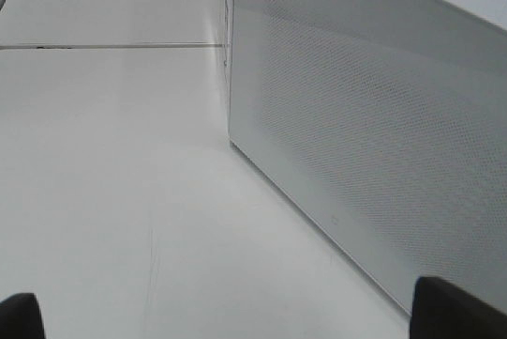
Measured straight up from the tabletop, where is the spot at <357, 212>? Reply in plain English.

Its height is 6.5 centimetres.

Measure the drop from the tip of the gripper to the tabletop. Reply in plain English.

I'd estimate 25.3 centimetres.

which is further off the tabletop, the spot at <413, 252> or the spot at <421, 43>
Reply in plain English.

It's the spot at <421, 43>.

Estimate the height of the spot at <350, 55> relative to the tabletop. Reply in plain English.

It's 19.1 centimetres up.

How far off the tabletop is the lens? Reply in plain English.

The camera is at 36.4 centimetres.

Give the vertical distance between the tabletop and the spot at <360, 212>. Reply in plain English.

Its height is 6.7 centimetres.

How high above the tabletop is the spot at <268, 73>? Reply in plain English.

It's 13.0 centimetres up.

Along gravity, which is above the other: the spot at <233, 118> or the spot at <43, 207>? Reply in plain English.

The spot at <233, 118> is higher.

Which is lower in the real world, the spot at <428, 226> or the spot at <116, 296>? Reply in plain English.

It's the spot at <116, 296>.

